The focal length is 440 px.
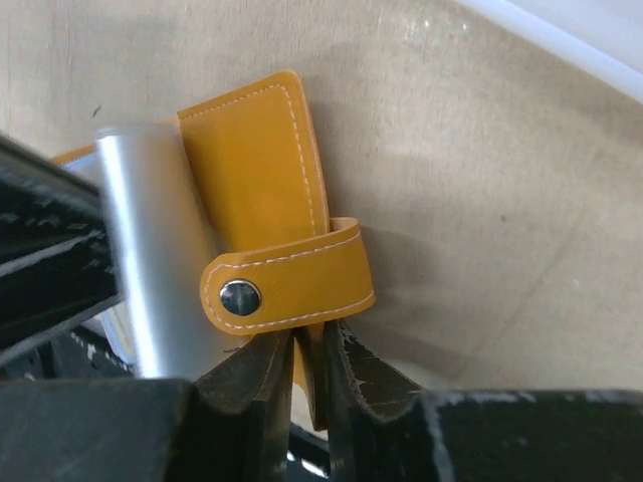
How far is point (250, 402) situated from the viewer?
68mm

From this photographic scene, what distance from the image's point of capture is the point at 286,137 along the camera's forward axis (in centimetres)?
12.0

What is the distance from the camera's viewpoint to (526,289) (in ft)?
0.393

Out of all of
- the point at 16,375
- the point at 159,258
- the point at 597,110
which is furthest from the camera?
the point at 16,375

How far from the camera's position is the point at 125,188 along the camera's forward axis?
0.386 feet

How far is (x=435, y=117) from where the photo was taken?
0.117 m

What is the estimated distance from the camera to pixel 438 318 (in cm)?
13.5

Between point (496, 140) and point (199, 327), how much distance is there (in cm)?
9.6

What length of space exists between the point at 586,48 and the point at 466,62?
4.2 centimetres

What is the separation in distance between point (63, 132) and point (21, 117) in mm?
34

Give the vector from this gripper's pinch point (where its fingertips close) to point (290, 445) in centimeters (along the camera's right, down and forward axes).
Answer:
(-0.9, 6.0, 3.9)

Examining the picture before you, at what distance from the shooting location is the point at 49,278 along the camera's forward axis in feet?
0.389

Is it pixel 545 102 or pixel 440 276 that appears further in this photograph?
pixel 440 276

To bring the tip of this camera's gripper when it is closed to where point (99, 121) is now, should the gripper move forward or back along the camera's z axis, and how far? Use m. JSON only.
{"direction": "forward", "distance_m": 0.035}

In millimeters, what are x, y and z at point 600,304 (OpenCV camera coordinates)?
(71, 16, 112)

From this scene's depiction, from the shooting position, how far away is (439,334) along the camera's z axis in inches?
5.39

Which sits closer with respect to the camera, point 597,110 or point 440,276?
point 597,110

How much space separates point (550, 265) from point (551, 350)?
1.00 inches

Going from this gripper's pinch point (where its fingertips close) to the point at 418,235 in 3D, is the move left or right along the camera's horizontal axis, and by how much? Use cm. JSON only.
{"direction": "right", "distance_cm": 3.3}

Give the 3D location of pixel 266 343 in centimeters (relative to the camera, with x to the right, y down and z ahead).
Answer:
(-1.3, 2.5, 10.5)

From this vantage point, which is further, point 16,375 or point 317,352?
point 16,375

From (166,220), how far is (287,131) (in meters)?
0.042

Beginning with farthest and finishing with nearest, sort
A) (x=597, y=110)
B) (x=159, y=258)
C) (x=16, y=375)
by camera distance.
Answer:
1. (x=16, y=375)
2. (x=159, y=258)
3. (x=597, y=110)

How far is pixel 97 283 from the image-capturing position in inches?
5.01

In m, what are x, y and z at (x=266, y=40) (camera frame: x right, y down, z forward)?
(-0.017, -0.062, 0.134)

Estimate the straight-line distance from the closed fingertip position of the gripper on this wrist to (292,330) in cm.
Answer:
2.6
